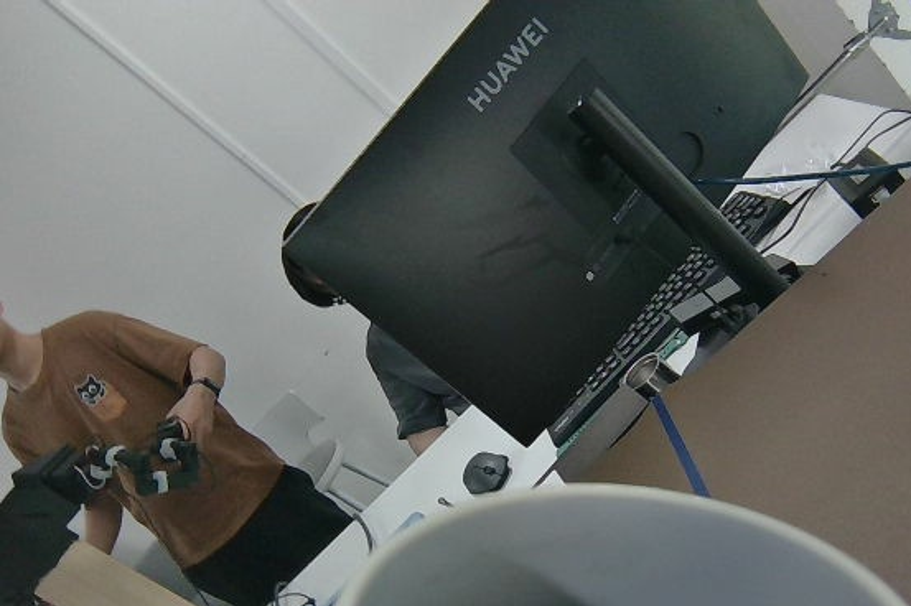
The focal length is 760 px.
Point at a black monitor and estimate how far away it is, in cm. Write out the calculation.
Location: (485, 231)
Endpoints: (439, 62), (683, 259)
Size in the image = √((683 − 439)² + (259 − 62)²) = 314 px
True size ≈ 31.6 cm
Distance = focal length × true size / size in the image = 760 × 31.6 / 314 = 76.5 cm
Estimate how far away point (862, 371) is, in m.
0.54
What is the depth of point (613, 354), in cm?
108.3
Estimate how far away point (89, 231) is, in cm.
245.2
